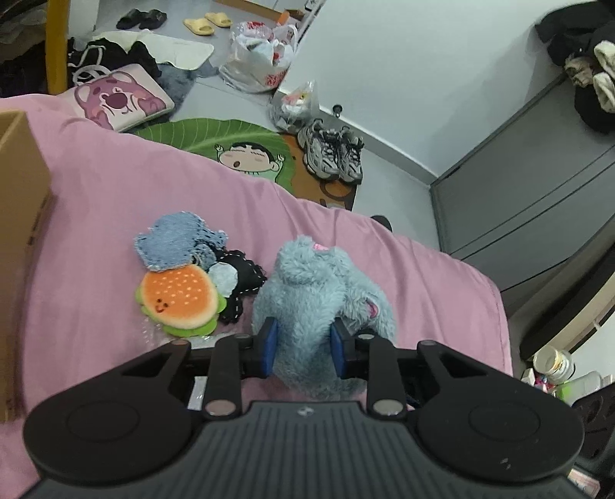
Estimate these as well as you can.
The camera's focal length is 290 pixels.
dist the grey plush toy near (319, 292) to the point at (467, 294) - 29.9 centimeters
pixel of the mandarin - not in view
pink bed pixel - (96, 215)
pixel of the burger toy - (179, 298)
